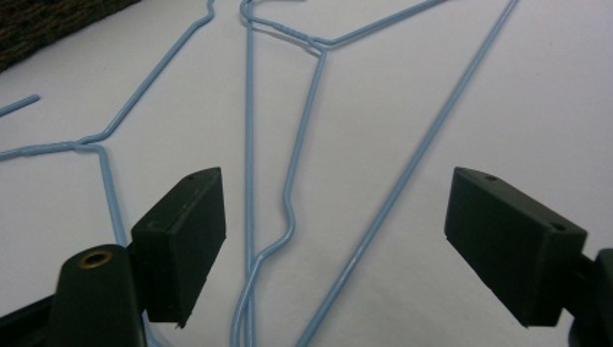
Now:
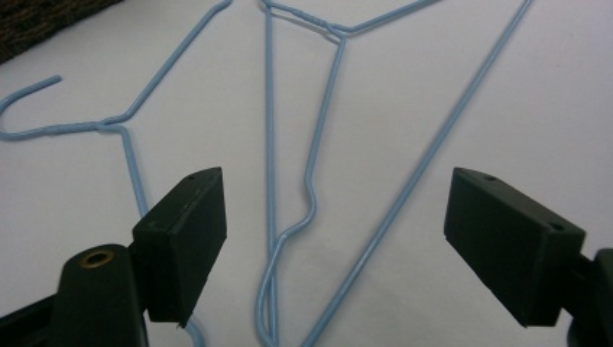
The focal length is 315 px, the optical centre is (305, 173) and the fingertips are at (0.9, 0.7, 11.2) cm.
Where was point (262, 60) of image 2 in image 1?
[243, 74]
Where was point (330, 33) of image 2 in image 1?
[311, 47]
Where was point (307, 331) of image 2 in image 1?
[293, 343]
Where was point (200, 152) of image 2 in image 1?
[178, 170]
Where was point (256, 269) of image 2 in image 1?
[233, 290]
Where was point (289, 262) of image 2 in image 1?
[267, 282]
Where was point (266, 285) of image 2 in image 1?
[243, 307]
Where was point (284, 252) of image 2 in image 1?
[261, 272]
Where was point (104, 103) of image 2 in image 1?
[82, 122]
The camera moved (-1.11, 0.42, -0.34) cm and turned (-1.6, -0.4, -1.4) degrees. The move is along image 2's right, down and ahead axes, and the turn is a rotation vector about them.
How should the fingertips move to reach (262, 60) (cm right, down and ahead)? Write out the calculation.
Match in image 1: (243, 74)
Lens distortion: small
With the camera's turn undone = (243, 74) rotated by (1.6, 0.4, 1.4) degrees = (247, 63)
Shift in x = 247 − 262 = -15 px
Pixels from centre = 247 − 305 = -58 px
Depth = (focal length × move right − pixels from centre × move ahead) ÷ shift = (315 × (-1.11) − (-58) × (-0.34)) ÷ (-15) = (-349.65 − 19.72) ÷ (-15) = -369.37 ÷ (-15) = 24.6 cm
Right of the camera = (x − centre x) × depth ÷ focal length = (262 − 305) × 24.6 ÷ 315 = -3.4 cm
Down from the camera = (y − centre y) × depth ÷ focal length = (60 − 173) × 24.6 ÷ 315 = -8.8 cm
Offset = (right, down, depth) − fingertips = (-3.4, -8.8, 24.6) − (0.9, 0.7, 11.2) = (-4.3, -9.5, 13.4) cm
If I closed now, would that point be between the fingertips? no
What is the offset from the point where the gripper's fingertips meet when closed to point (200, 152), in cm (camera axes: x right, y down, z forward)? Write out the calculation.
Match in image 1: (178, 170)
Lens distortion: small
With the camera's turn undone = (178, 170) rotated by (1.6, 0.4, 1.4) degrees = (181, 158)
Shift in x = 181 − 200 = -19 px
Pixels from centre = 181 − 305 = -124 px
Depth = (focal length × move right − pixels from centre × move ahead) ÷ shift = (315 × (-1.11) − (-124) × (-0.34)) ÷ (-19) = (-349.65 − 42.16) ÷ (-19) = -391.81 ÷ (-19) = 20.6 cm
Right of the camera = (x − centre x) × depth ÷ focal length = (200 − 305) × 20.6 ÷ 315 = -6.9 cm
Down from the camera = (y − centre y) × depth ÷ focal length = (152 − 173) × 20.6 ÷ 315 = -1.4 cm
Offset = (right, down, depth) − fingertips = (-6.9, -1.4, 20.6) − (0.9, 0.7, 11.2) = (-7.8, -2.1, 9.4) cm
If I closed now, would that point be between the fingertips? no
